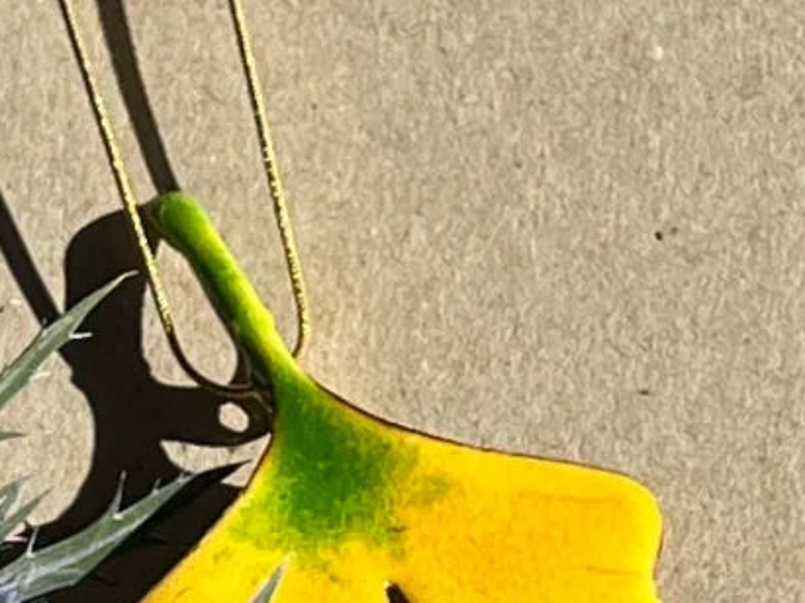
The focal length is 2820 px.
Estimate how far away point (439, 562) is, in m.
0.200
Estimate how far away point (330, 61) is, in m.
0.209
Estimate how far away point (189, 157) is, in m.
0.209
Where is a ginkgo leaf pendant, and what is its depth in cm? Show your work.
Pixel: (339, 558)
Edges: (163, 582), (657, 600)
Span in pixels = √((657 − 163)² + (600 − 582)²) = 494 px
Actual span ≈ 3.5 cm
Distance from the camera = focal length × actual span / span in pixels = 2820 × 3.5 / 494 = 20.0 cm
